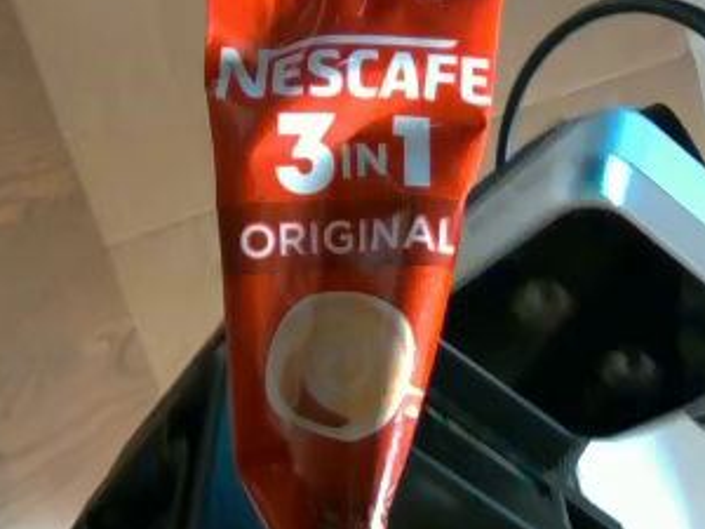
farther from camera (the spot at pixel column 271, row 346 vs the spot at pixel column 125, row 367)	The spot at pixel column 125, row 367.
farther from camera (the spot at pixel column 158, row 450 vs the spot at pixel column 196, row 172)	The spot at pixel column 196, row 172.
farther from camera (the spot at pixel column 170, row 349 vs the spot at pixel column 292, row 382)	The spot at pixel column 170, row 349.
